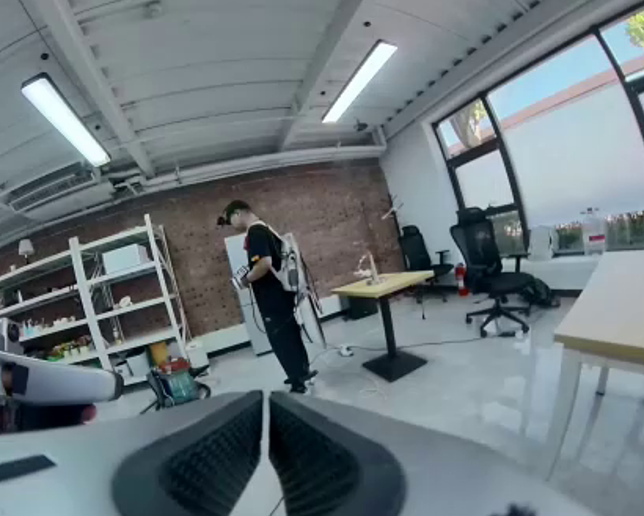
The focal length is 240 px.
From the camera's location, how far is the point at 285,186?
3659 millimetres

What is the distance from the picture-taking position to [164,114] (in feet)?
6.323

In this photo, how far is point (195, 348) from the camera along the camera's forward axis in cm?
230.0

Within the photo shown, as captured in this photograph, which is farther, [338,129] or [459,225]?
[338,129]

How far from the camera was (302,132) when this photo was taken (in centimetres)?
353.4

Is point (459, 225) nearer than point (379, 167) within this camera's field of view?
Yes

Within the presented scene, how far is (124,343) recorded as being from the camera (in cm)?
198.3

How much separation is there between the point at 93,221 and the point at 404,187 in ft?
16.574

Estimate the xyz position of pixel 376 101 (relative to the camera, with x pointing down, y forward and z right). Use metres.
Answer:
(-2.199, 3.112, 0.837)

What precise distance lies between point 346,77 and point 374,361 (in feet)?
9.881

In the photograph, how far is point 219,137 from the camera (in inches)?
111.40

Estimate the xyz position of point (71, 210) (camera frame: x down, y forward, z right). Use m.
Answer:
(-0.760, 2.116, -3.372)

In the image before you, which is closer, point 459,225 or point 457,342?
point 457,342

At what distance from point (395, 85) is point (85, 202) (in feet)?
14.462

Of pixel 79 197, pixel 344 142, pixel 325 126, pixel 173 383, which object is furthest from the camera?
pixel 344 142

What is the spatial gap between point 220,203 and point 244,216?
181.2 centimetres

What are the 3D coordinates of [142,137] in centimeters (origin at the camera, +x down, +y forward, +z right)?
(-146.1, 208.8, -199.3)

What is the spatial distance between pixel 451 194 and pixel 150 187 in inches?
172.01

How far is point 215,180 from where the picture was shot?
3221mm

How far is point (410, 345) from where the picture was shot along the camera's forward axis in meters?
2.261

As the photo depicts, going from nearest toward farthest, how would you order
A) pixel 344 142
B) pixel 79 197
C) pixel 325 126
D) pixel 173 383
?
pixel 173 383
pixel 79 197
pixel 325 126
pixel 344 142

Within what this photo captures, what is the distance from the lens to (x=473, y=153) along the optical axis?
123.21 inches

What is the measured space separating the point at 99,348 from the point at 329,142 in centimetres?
462.0
